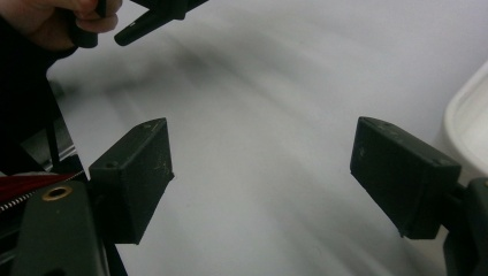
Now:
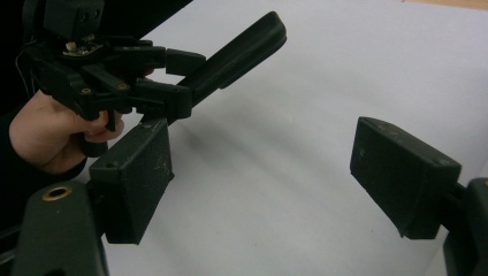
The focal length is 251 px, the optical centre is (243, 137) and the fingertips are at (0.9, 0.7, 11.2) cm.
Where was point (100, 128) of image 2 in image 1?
[91, 10]
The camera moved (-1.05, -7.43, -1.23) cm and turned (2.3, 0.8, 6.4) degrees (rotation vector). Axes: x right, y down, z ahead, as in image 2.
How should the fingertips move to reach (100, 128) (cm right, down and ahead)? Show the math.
Same point in image 1: (91, 10)
Lens distortion: small
Without the rotation = (91, 10) rotated by (-2.3, -0.8, -6.4) degrees = (76, 39)
Shift in y = 39 - 128 = -89 px
Pixels from centre = 39 - 137 = -98 px
Depth = (focal length · move down - pixels from centre · move ahead) / shift = (251 · (-7.43) - (-98) · (-1.23)) / (-89) = (-1864.93 - 120.54) / (-89) = -1985.47 / (-89) = 22.3 cm
Right of the camera = (x - centre x) · depth / focal length = (100 - 243) · 22.3 / 251 = -12.7 cm
Down from the camera = (y - centre y) · depth / focal length = (128 - 137) · 22.3 / 251 = -0.8 cm
Offset = (right, down, depth) - fingertips = (-12.7, -0.8, 22.3) - (0.9, 0.7, 11.2) = (-13.6, -1.5, 11.1) cm
Would closing now pinch that exact spot? no
